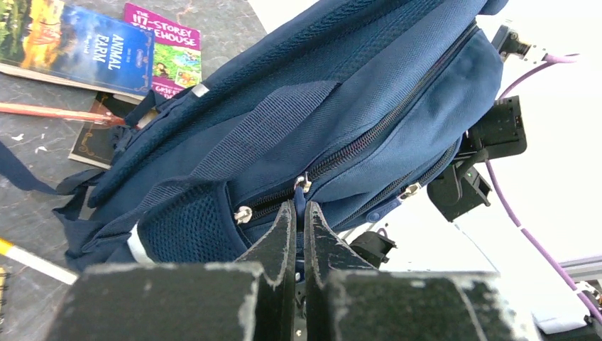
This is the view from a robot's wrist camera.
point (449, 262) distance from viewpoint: 78 centimeters
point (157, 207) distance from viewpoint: 19 centimeters
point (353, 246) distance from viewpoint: 53 centimeters
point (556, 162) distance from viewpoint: 65 centimeters
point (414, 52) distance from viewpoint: 17 centimeters
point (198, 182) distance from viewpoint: 18 centimeters
